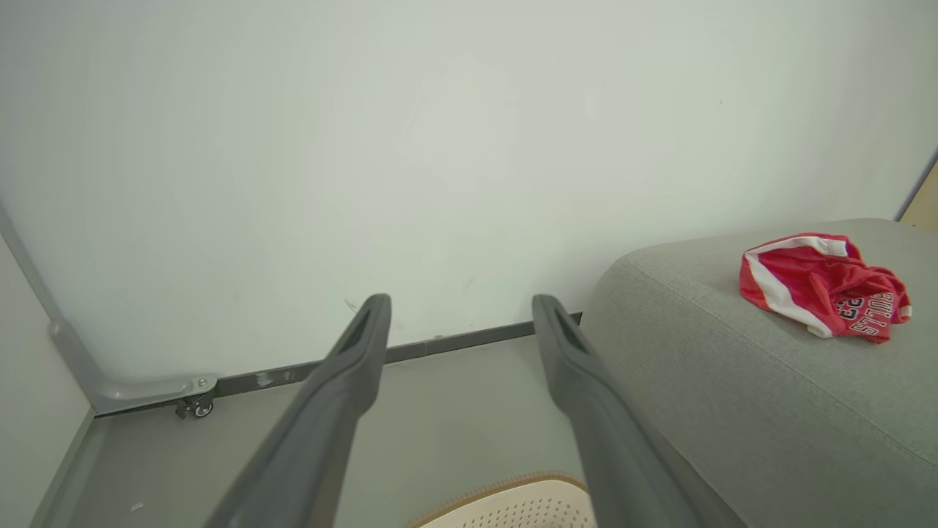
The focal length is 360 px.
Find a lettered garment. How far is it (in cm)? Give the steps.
Pixel: (824, 286)
Edge pixels: (820, 336), (831, 234)
Size in pixels = √((831 - 820)² + (336 - 234)²) = 103 px
Real size ≈ 13.2 cm
Depth = focal length · real size / size in pixels = 360 · 13.2 / 103 = 46.1 cm
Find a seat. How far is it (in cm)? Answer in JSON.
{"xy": [732, 411], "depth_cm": 48.2}
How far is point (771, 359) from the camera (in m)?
0.45
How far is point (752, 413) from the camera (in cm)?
45.7
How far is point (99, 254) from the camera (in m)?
0.56
